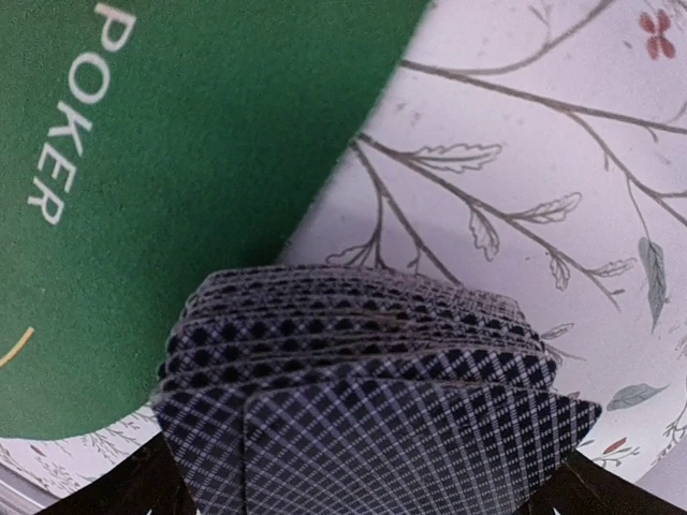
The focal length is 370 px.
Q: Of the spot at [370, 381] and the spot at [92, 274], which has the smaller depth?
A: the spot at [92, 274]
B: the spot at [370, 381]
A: B
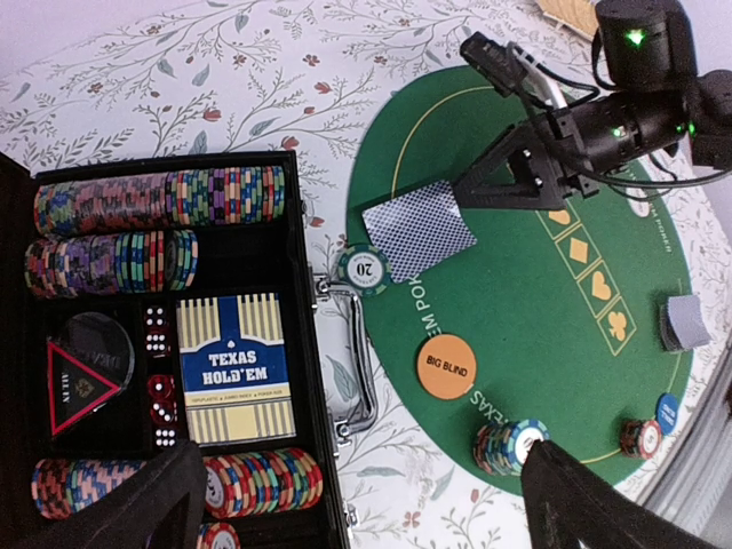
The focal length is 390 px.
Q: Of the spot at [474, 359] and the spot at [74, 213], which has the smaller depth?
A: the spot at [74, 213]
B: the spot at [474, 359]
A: A
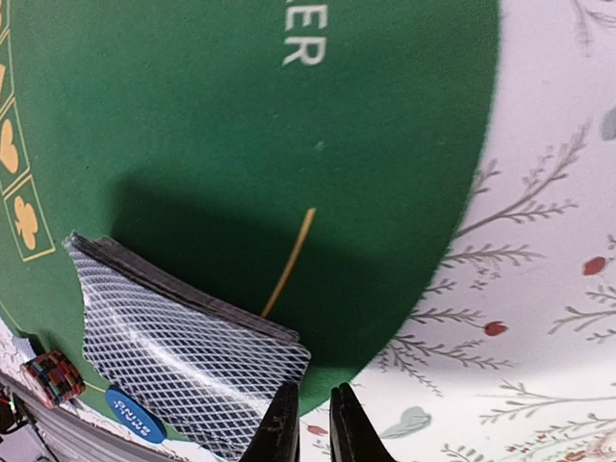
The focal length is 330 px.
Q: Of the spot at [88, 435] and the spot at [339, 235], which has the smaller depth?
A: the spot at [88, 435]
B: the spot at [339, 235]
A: B
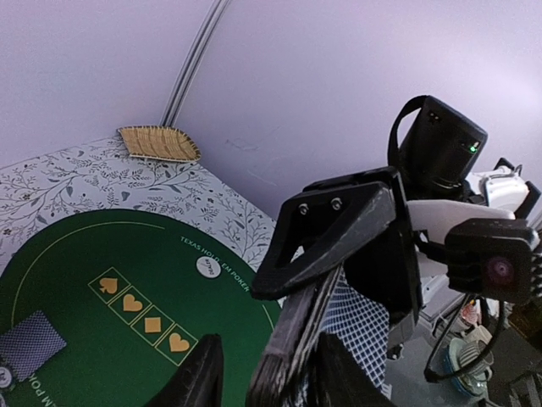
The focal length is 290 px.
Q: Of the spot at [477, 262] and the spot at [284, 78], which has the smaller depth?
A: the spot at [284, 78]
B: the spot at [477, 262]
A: B
